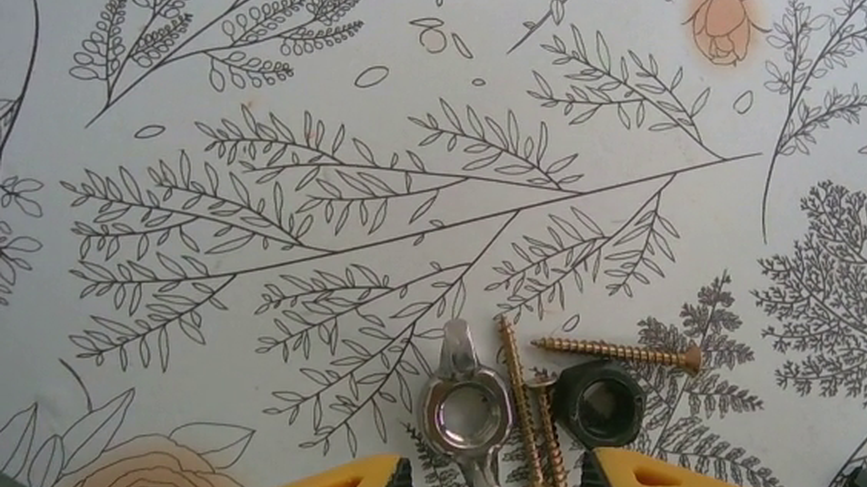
To protect a centred gripper from the black hex nut at x=603, y=404, on which side should a bumper pad go, left or right? right
If a scanner read the photo column by column starting from the right, which would it reach first: the black hex nut at x=603, y=404 or the silver wing nut at x=458, y=414? the black hex nut
